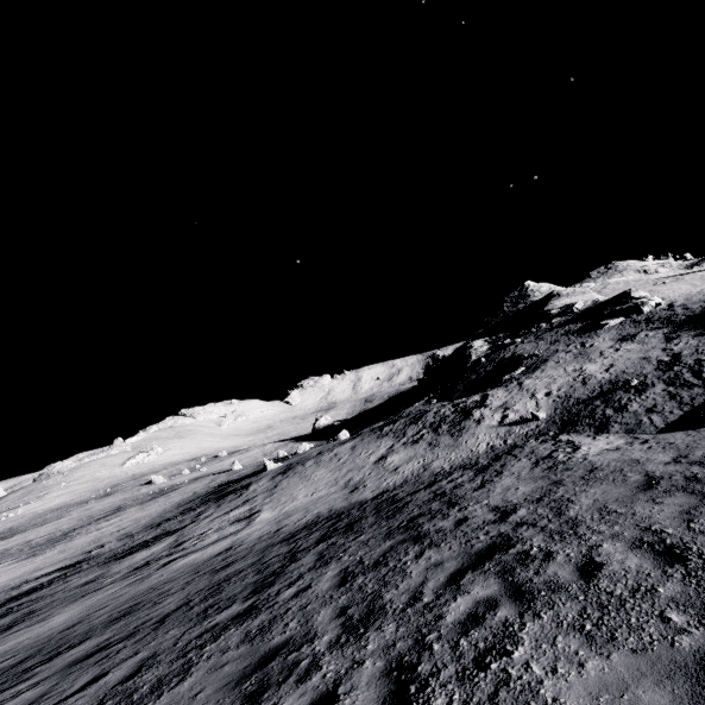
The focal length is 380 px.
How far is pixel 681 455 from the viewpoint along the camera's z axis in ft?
30.3

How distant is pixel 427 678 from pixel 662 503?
218 inches

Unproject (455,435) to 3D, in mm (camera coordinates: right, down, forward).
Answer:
(6211, 5028, 22758)

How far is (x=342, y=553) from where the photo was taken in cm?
1007

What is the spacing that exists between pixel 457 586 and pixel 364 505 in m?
9.68

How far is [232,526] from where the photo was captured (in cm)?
2022

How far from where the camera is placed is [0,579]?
24.8m

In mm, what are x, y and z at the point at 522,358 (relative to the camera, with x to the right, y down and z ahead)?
(18036, 703, 40113)

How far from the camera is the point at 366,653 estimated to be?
5297 mm

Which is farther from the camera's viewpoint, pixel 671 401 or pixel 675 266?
pixel 675 266

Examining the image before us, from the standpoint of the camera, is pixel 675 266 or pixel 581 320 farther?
pixel 675 266

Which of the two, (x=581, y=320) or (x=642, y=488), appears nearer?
(x=642, y=488)

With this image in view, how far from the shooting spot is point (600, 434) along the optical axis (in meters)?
15.4

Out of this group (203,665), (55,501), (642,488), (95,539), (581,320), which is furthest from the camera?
(55,501)

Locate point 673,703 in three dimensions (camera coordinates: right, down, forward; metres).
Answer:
(2.68, 2.93, 3.16)

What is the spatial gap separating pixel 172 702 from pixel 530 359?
3864 centimetres

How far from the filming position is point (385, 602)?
660 cm

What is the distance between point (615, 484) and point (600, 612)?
512 cm

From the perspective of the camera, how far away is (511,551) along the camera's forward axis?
22.7 feet

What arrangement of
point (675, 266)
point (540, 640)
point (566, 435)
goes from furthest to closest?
1. point (675, 266)
2. point (566, 435)
3. point (540, 640)

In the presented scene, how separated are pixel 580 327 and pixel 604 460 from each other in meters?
36.8

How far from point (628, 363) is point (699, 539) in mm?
21330

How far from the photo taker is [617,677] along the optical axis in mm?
3586
